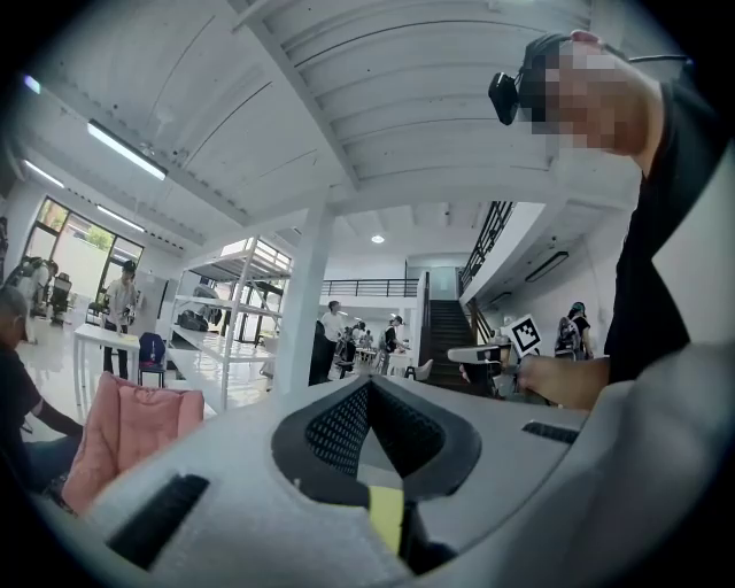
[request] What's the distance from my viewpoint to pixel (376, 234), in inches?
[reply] 301.0 inches
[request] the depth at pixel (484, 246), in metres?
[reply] 3.872 metres
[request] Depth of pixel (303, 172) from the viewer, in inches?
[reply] 63.1 inches
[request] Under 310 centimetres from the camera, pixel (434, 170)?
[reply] Yep
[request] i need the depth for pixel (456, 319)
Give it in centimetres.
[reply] 531.8 centimetres
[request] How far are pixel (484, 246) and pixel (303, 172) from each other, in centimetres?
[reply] 429.3 centimetres
